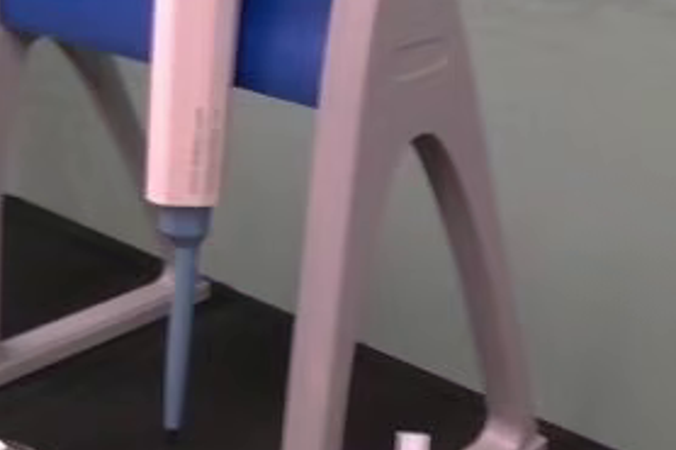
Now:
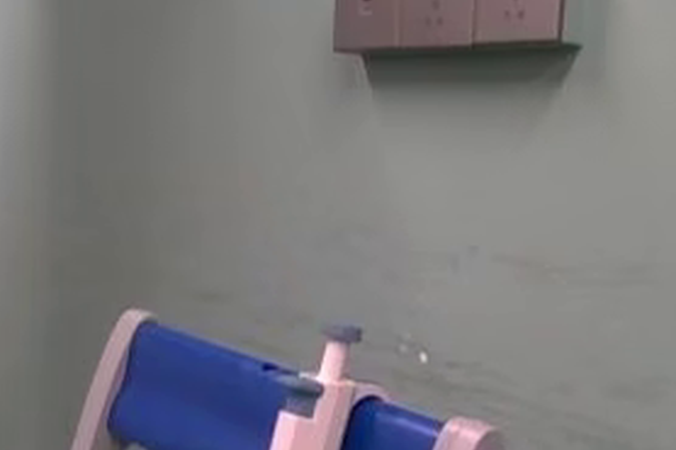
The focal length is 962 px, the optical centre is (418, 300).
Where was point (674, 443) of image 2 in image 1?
out of view
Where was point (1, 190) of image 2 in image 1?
out of view
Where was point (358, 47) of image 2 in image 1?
out of view
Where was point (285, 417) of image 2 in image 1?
out of view
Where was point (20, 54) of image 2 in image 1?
out of view
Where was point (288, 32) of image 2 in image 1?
out of view
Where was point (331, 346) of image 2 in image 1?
out of view
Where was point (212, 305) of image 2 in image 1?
out of view
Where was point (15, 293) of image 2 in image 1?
out of view
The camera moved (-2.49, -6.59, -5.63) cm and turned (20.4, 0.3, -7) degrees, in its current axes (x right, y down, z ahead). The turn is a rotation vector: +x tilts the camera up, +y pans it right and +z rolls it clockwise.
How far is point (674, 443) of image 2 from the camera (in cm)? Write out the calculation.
Match in image 1: out of view, so can't triangulate
Depth ≈ 74.5 cm
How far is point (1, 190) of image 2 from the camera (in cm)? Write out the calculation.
Match in image 1: out of view, so can't triangulate
Depth ≈ 143.3 cm
